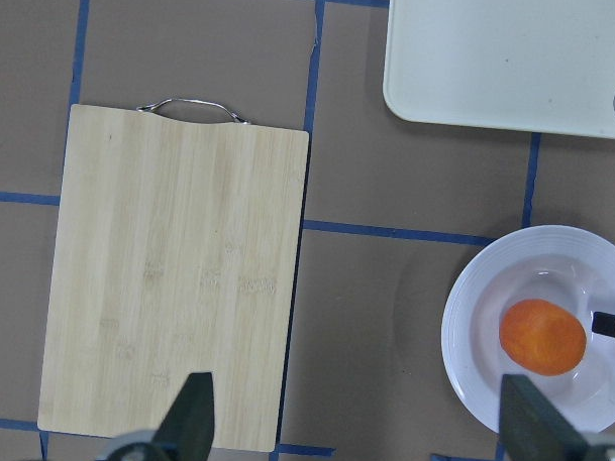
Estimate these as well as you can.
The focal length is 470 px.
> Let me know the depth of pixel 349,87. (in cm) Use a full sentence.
Seen from the camera, pixel 349,87 lies at a depth of 48.9 centimeters.
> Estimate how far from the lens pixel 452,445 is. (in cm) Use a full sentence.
Measured from the camera, pixel 452,445 is 49.8 centimeters away.
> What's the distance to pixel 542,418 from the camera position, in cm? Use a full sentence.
From where the picture was taken, pixel 542,418 is about 11.9 centimeters away.
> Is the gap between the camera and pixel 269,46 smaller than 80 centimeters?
yes
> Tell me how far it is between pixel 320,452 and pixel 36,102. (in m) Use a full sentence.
The 3D distance between pixel 320,452 and pixel 36,102 comes to 0.469 meters.
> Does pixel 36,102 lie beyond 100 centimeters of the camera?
no
